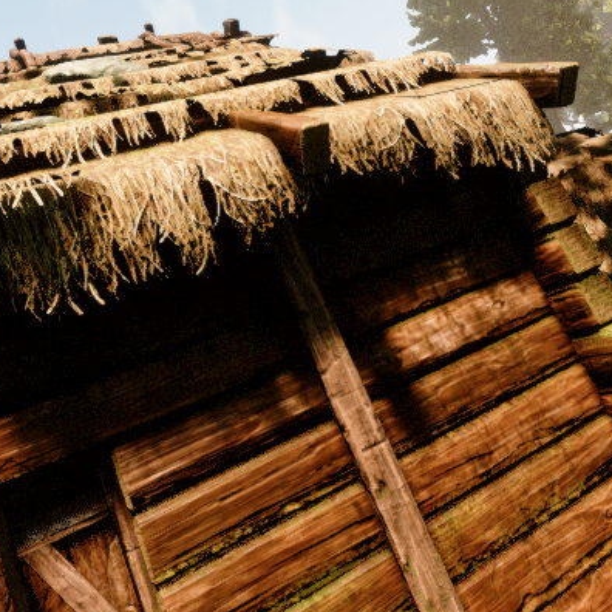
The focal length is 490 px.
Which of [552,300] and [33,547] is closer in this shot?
[33,547]

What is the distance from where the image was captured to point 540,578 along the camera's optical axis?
3.19m

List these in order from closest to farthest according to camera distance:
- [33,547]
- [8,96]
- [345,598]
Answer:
[33,547] → [345,598] → [8,96]

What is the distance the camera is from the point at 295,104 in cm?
374

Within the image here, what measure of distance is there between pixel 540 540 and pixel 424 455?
0.88 m

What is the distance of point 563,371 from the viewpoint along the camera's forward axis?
12.0 feet

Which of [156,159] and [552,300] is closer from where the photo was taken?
[156,159]

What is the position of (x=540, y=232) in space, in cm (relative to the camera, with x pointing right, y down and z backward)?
(165, -54, -361)

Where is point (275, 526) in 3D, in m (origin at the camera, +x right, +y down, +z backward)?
(-0.18, 1.19, -2.80)

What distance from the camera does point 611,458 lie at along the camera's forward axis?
3570 mm

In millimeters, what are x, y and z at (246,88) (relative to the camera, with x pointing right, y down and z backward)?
(-451, -1627, -3539)

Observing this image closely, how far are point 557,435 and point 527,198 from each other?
162 cm

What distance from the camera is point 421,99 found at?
3.43 m

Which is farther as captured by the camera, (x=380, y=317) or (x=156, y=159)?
(x=380, y=317)

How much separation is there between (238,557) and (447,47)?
3095 inches

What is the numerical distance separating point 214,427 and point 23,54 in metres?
6.12

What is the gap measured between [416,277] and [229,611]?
224 cm

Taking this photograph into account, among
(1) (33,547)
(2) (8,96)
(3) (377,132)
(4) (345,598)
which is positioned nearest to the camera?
(1) (33,547)

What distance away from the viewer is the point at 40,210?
237 cm

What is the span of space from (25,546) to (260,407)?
1.35m

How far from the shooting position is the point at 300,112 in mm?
3591

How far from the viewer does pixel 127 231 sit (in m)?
2.46

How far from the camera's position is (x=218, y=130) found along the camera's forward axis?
11.0 ft
